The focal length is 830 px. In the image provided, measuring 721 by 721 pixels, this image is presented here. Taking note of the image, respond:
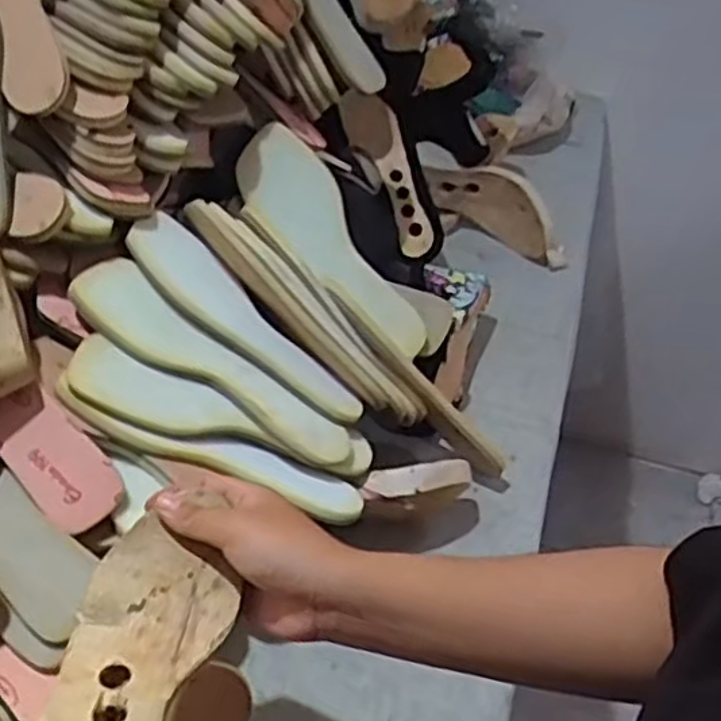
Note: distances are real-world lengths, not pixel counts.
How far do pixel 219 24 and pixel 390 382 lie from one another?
319 millimetres

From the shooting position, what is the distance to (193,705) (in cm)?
52.3

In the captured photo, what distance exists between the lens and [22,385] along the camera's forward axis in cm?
56.6

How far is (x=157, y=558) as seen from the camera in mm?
437

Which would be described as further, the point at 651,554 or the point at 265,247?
the point at 265,247

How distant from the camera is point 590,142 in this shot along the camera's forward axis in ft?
4.097

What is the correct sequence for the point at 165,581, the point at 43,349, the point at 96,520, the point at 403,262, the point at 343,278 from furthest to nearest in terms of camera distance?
the point at 403,262
the point at 343,278
the point at 43,349
the point at 96,520
the point at 165,581

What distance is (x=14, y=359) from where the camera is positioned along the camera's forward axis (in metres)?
0.533

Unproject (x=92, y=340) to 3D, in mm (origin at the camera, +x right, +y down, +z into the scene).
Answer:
(-198, -14, 603)

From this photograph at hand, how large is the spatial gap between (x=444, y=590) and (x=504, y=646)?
4.0cm

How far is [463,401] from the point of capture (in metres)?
0.835

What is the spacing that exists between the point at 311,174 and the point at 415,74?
28.8 cm

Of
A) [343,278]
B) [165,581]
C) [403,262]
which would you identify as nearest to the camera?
[165,581]

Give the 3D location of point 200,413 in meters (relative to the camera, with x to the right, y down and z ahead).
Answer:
(-0.123, 0.041, 0.626)

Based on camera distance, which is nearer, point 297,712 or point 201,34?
point 297,712

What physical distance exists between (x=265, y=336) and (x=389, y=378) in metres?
0.116

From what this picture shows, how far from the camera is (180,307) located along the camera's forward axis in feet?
2.119

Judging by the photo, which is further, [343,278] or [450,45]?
[450,45]

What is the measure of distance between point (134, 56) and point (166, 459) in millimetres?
307

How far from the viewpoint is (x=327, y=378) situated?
0.679 metres

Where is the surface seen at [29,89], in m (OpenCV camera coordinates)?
(-0.239, -0.194, 0.602)

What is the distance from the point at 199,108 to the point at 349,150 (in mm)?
234

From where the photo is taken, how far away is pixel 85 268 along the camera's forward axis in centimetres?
63.6
